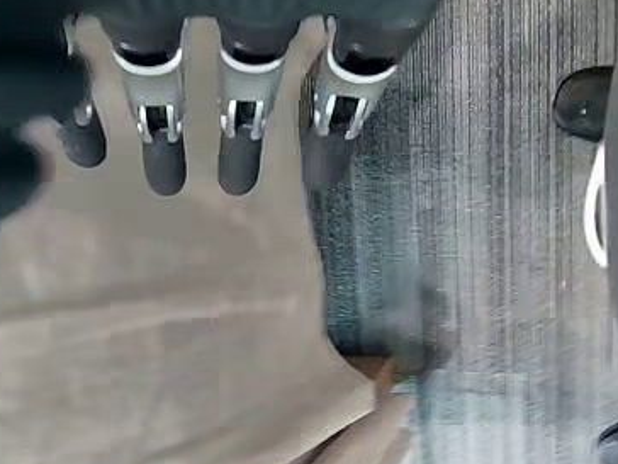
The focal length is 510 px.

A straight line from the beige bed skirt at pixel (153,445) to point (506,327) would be 0.488m long.
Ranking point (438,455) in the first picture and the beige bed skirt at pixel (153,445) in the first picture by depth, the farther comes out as point (438,455) in the first picture.
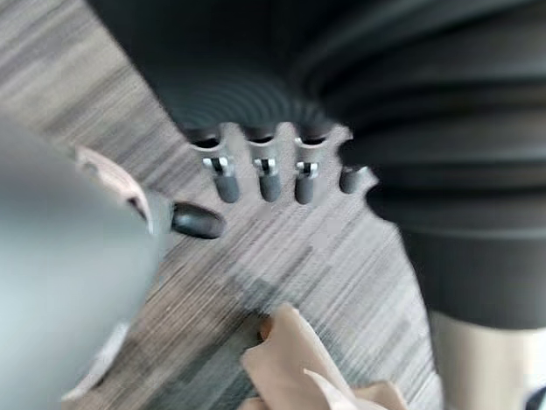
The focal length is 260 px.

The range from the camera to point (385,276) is 0.686m.
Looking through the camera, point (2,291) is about 0.084m away.
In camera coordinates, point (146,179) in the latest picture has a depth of 0.542m.
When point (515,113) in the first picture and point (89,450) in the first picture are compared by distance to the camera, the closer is point (89,450) in the first picture.
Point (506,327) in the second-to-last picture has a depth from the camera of 0.623m.
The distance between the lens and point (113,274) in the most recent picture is 0.131m.
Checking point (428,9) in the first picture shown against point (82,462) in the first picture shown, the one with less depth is point (428,9) in the first picture shown.
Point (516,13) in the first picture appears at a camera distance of 0.591m.
